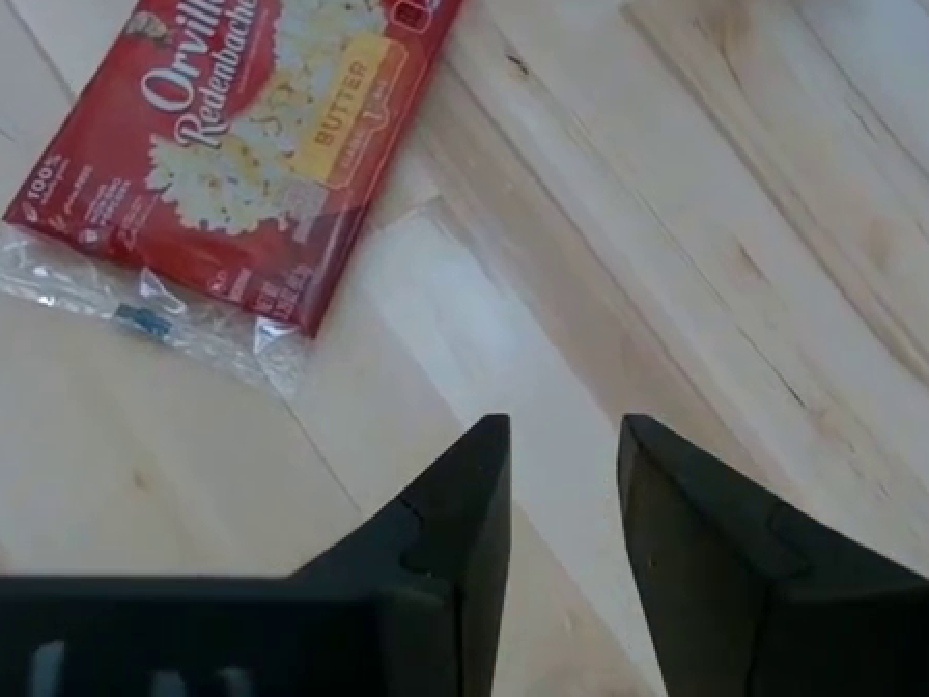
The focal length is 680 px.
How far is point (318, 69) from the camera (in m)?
0.237
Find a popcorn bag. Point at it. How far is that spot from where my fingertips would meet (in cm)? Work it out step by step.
Where the fingertips would meet: at (566, 444), depth ≈ 10.9 cm
Popcorn bag: at (185, 214), depth ≈ 21.6 cm
Forward = object depth - fingertip depth = 21.6 - 10.9 = 10.7 cm
Right of the fingertips ≈ -11.2 cm
Down from the fingertips ≈ -5.6 cm
Distance = √(forward² + right² + down²) = √(10.7² + (-11.2)² + (-5.6)²) = 16.5 cm
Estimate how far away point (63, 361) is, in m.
0.212
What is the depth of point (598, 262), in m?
0.252
